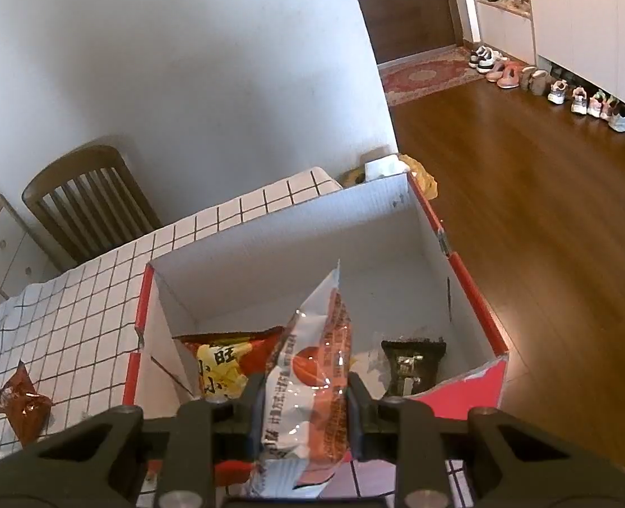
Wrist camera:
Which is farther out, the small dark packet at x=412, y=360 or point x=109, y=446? the small dark packet at x=412, y=360
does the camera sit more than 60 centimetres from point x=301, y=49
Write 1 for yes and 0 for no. 1
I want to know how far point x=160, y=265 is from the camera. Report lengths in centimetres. 40.7 centimetres
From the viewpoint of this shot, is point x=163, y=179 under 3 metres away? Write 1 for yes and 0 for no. 1
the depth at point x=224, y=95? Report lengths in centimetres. 112.9 centimetres
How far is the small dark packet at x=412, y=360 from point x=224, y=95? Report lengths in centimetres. 102.5 centimetres
